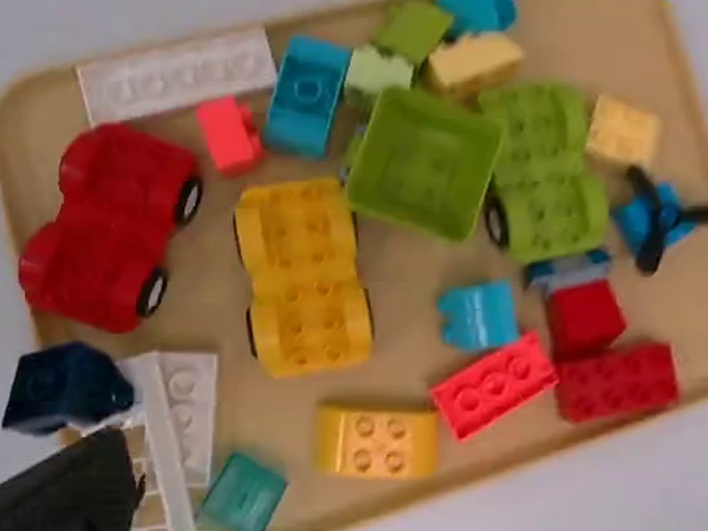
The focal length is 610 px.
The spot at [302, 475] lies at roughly 325 mm from the camera.
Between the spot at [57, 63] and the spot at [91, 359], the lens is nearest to the spot at [91, 359].
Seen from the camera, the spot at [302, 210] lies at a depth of 309 mm.
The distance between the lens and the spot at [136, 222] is 304 mm.
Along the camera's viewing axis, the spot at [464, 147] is 304 mm out.
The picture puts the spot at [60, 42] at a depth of 336 mm.
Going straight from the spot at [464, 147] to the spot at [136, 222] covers 164 mm.
